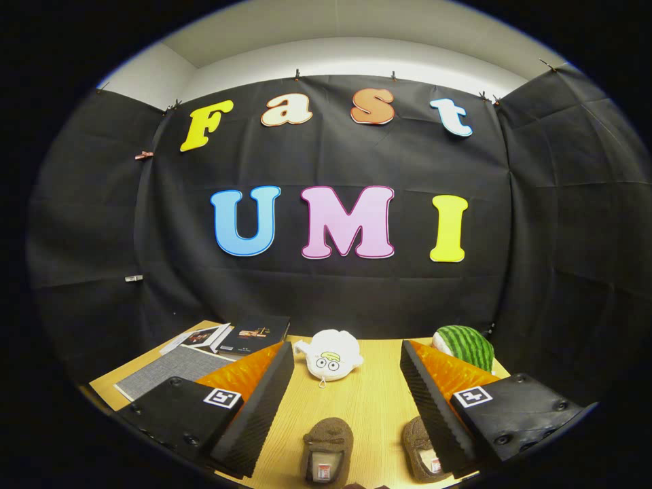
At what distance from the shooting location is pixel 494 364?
0.423 m

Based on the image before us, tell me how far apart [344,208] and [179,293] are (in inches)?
37.71

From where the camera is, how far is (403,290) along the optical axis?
83.3 centimetres

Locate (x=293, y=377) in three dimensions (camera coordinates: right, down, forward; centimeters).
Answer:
(-10.5, 43.0, 52.1)

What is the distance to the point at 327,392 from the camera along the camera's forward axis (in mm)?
453

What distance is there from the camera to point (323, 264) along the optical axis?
86.3cm

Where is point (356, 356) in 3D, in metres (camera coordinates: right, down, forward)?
(0.074, 0.348, 0.527)

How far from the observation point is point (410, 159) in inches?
31.11

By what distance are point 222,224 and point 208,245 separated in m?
0.133

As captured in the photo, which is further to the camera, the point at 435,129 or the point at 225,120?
the point at 225,120

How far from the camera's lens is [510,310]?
2.322 ft

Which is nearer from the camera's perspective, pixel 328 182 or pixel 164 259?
pixel 328 182

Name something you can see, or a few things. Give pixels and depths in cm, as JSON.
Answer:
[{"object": "wooden table", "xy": [366, 401], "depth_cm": 40.4}, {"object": "black cloth wall", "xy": [346, 299], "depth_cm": 86.2}]

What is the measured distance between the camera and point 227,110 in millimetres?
870

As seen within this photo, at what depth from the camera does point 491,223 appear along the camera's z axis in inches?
30.22

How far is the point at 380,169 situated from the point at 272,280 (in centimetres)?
66.9

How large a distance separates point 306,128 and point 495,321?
4.418 feet

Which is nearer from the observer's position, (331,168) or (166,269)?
(331,168)
